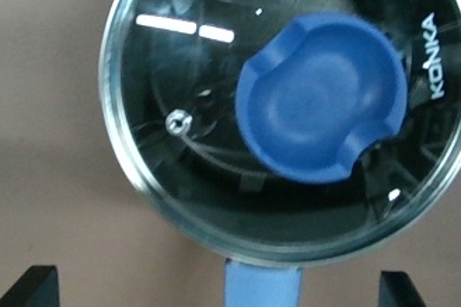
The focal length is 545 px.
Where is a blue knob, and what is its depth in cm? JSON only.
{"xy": [320, 100], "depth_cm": 19.2}
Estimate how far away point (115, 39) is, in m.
0.233
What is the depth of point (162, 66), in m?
0.256
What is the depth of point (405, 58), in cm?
26.0
